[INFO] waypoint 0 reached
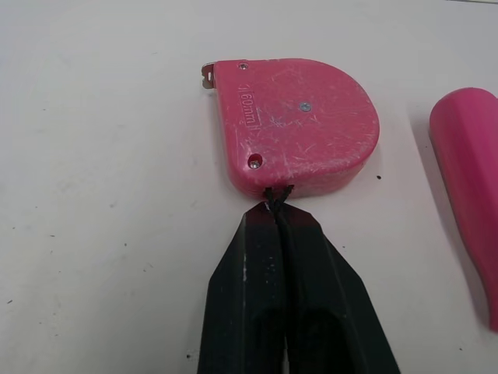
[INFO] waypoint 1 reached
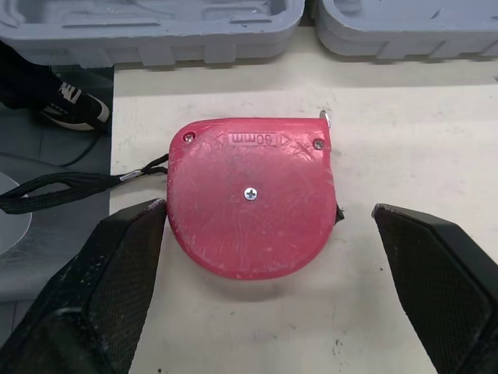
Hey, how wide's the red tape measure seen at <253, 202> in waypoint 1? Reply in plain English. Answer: The red tape measure seen at <253, 202> in waypoint 1 has a width of 52 mm.
